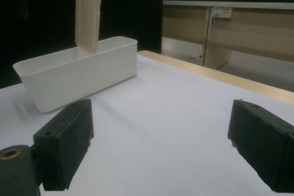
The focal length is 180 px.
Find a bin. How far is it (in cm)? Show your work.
Position in the image: (77, 78)
Edges: (25, 88), (136, 59)
Apparent size = sqrt((136 - 25)**2 + (88 - 59)**2) = 115 px
Actual size ~ 25.8 cm
Depth = focal length * actual size / apparent size = 180 * 25.8 / 115 = 40.4 cm
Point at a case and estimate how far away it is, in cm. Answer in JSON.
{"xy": [88, 22], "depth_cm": 39.5}
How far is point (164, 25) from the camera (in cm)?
192.6
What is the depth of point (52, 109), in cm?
37.6
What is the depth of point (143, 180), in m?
0.23
